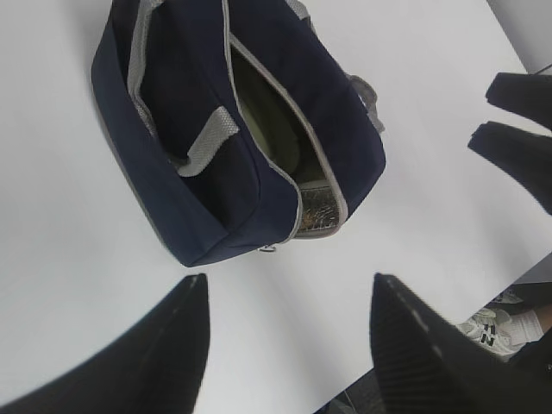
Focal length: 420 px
Q1. Which is closer to where the photo was taken from, point x=97, y=160 or point x=377, y=84? Tell me briefly.
A1. Looks like point x=97, y=160.

Q2. How far away does point x=180, y=358 sit from the point where this was shot? Tell me briefly.
A2. I'd say 0.093m.

Q3. Tell me the distance between the camera and point x=323, y=231. Tell me briefly.
A3. 0.343m.

Q4. How far away from the viewer does point x=325, y=153 sit? Tell me briefly.
A4. It's about 0.329m away.

Q5. How far does point x=274, y=227 lie from the point of view of this shot? Tell me briefly.
A5. 0.307m or so.

